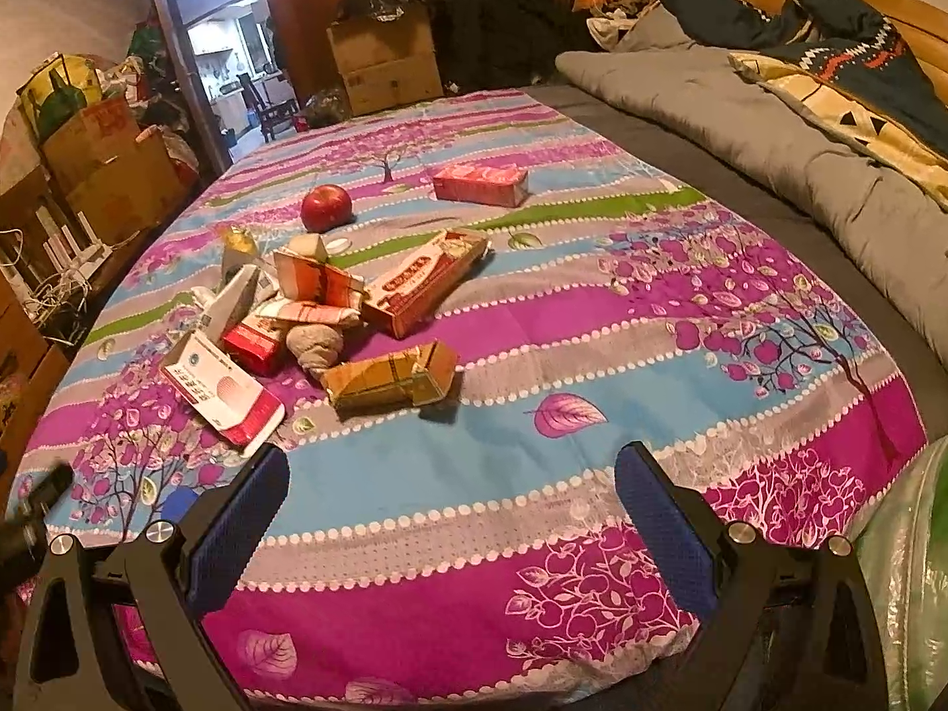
Moving the small red box seen at column 254, row 342 the greatest distance sideways to touch a side border, which border, left or right, would it touch?
Right.
In top-left-origin pixel coordinates, would checking whether the y of the red apple is below the y of the grey-beige crumpled wad numerically return true?
Yes.
In a depth map from this camera where larger values mean farther, would the red apple have a smaller value than the grey-beige crumpled wad?
No.
